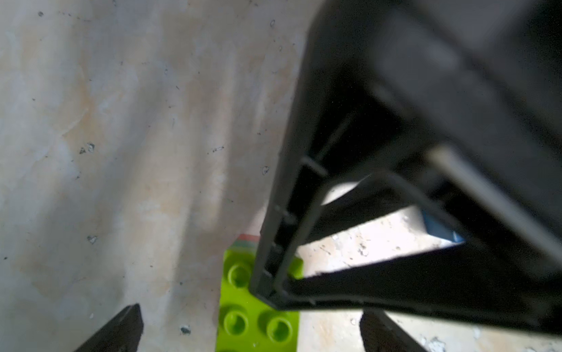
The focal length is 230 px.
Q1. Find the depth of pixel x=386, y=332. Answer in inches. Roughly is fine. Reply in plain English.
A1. Roughly 3 inches.

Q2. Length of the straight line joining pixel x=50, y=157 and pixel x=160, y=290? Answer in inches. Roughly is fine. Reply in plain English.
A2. The distance is about 4 inches.

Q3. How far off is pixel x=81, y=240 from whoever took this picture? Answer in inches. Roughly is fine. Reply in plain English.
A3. Approximately 5 inches.

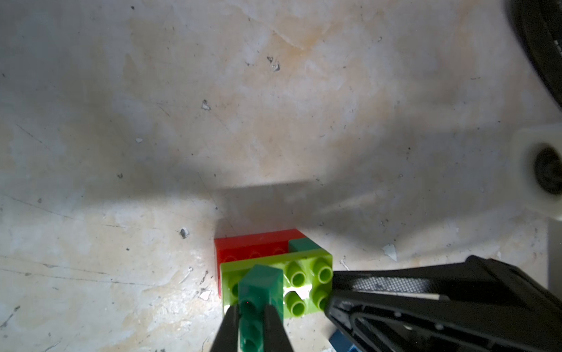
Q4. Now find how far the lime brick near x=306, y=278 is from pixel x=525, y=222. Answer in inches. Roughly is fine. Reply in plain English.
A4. That's roughly 11 inches.

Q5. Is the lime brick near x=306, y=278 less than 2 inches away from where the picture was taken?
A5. no

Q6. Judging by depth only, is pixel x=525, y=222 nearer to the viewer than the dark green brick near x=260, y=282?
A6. no

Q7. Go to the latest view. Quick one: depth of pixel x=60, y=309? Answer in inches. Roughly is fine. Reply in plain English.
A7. Maybe 5 inches.

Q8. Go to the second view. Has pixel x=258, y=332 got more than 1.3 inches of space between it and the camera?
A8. yes

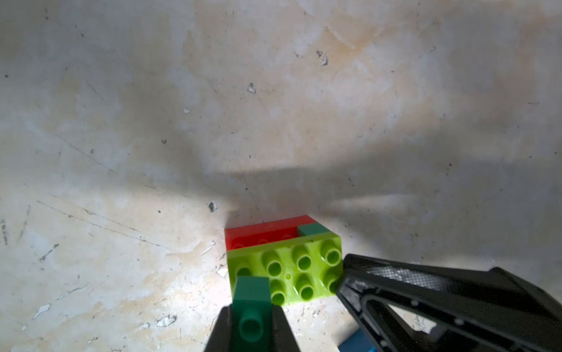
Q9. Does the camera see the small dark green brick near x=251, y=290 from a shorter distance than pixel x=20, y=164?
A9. yes

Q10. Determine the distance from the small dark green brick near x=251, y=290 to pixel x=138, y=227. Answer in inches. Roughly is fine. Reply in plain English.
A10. Looks like 4 inches.

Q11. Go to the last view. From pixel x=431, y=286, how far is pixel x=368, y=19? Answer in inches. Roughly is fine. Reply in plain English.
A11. They're about 7 inches apart.

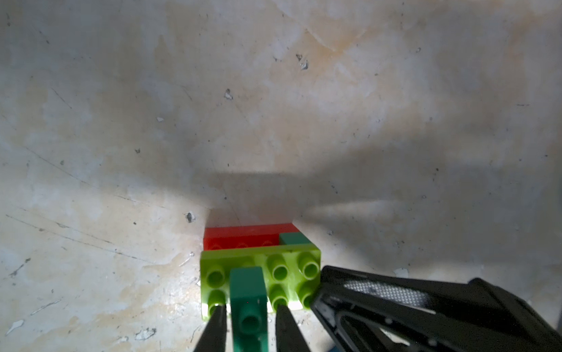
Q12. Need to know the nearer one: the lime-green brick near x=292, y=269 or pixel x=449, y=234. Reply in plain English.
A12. Closer: the lime-green brick near x=292, y=269

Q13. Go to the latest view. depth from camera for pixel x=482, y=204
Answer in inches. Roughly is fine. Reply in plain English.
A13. About 8 inches from the camera.

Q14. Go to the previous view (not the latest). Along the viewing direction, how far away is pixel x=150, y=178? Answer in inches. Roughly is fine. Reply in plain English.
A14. Approximately 6 inches.

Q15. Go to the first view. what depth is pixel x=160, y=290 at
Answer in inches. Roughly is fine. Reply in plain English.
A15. Approximately 5 inches.

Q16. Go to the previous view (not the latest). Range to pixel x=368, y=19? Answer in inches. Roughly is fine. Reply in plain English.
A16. The camera is 7 inches from pixel x=368, y=19.

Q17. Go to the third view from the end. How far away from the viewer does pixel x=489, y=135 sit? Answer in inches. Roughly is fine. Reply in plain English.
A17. 10 inches from the camera.

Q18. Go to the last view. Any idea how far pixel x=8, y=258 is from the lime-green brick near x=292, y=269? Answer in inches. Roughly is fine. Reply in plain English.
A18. Roughly 7 inches.

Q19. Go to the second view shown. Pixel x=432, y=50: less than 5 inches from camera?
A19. no

